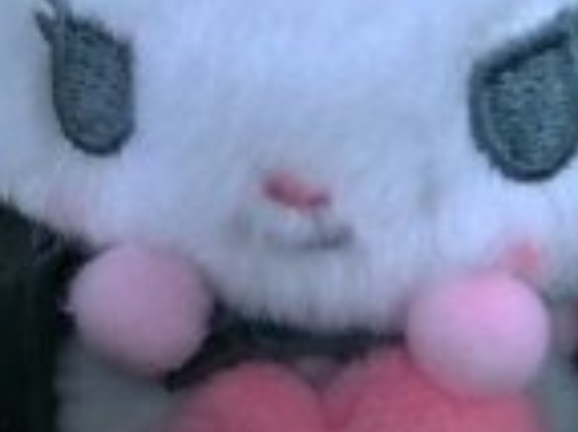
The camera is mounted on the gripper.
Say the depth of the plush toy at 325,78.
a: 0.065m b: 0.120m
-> a
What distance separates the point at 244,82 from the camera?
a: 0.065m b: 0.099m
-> a
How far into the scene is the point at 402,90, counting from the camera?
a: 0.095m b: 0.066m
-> b
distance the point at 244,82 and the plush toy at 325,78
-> 0.006m
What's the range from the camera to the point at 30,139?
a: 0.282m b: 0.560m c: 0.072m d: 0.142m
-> c
